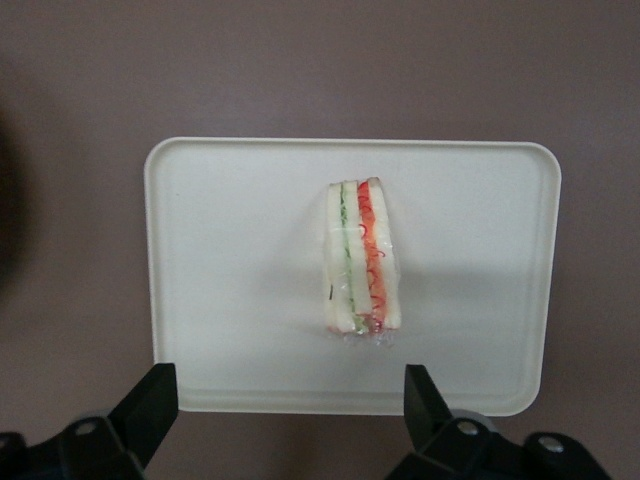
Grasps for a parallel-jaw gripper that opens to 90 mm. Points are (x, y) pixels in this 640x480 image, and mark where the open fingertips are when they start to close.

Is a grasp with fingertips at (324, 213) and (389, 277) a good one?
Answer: No

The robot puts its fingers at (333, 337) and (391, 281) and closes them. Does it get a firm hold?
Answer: No

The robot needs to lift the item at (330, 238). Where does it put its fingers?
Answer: [[313, 253], [403, 248]]

